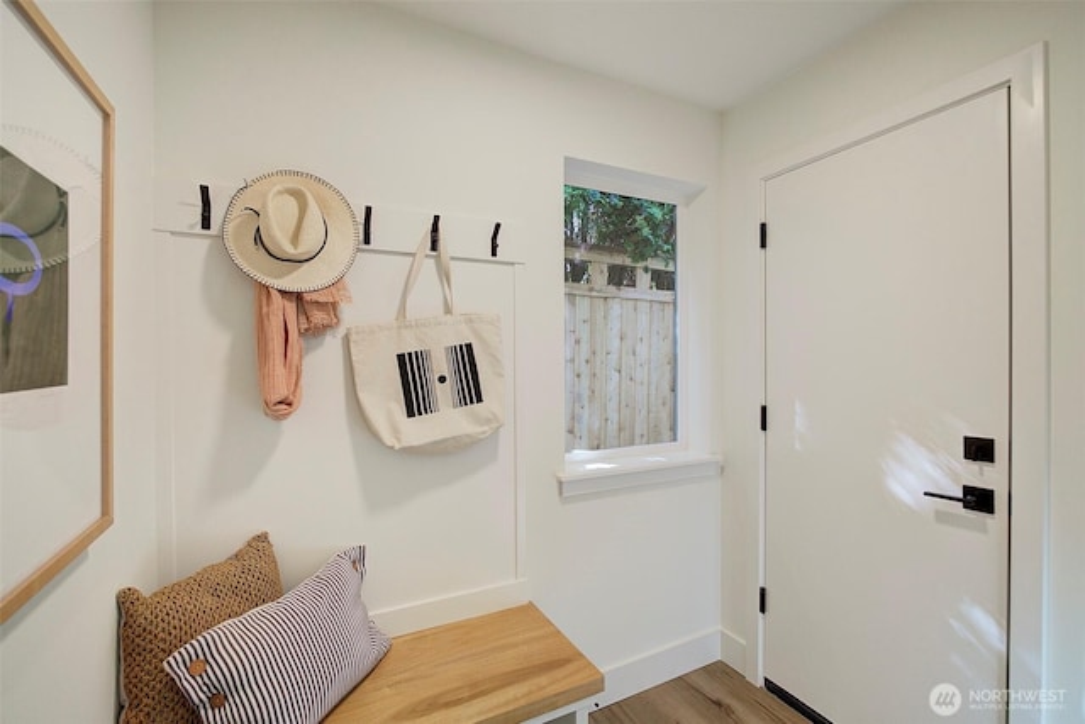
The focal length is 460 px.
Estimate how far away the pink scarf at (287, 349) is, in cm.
124.2
